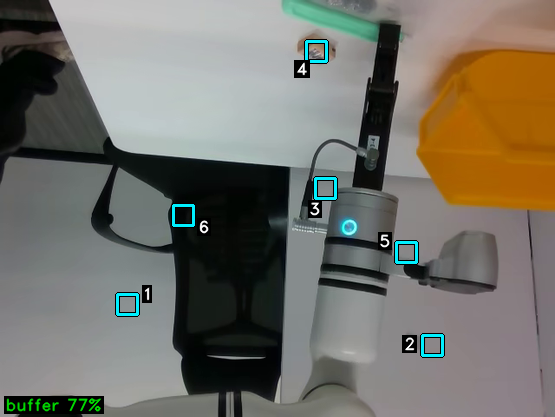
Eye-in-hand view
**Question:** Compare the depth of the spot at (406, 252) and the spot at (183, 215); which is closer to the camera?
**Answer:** Closer: the spot at (406, 252)

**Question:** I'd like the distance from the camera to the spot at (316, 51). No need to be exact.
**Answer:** It's roughly 0.5 m from the lens.

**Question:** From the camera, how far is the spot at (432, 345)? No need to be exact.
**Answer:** 0.8 m, roughly.

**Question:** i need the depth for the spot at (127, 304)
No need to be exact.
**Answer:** 2.5 m from the camera.

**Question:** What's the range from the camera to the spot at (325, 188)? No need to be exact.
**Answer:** Estimated at 0.9 m.

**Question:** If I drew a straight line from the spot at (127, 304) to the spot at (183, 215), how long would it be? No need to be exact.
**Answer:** ~0.9 m

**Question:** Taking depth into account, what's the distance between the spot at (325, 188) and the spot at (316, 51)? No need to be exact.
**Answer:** Best guess: 0.4 m.

